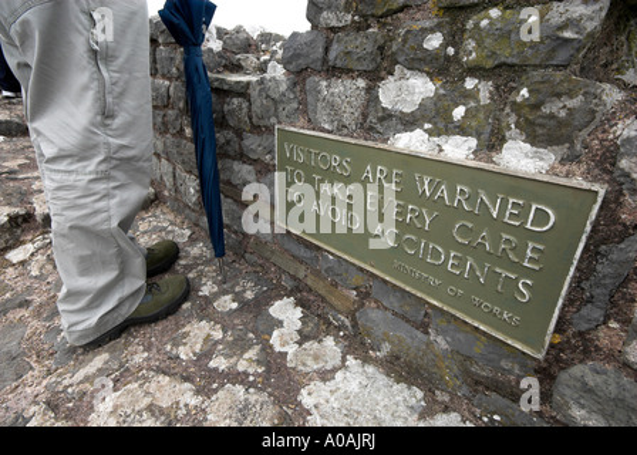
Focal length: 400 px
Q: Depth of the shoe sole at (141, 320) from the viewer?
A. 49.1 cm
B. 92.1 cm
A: B
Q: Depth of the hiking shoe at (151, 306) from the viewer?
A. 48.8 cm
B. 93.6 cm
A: B
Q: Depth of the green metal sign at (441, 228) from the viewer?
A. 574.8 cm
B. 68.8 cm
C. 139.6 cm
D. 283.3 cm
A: B
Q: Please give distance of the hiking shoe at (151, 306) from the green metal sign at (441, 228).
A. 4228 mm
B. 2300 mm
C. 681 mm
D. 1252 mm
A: C
